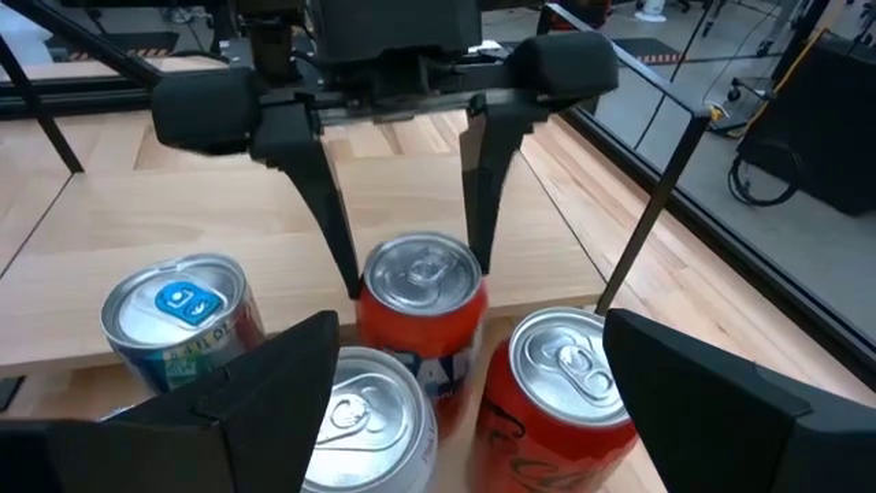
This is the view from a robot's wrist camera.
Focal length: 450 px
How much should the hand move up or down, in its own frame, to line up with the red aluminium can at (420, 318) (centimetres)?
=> Down 3.8cm.
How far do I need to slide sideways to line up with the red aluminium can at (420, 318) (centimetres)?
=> Left 1.6cm.
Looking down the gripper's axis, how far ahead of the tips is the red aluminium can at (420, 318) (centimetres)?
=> 7.0cm.
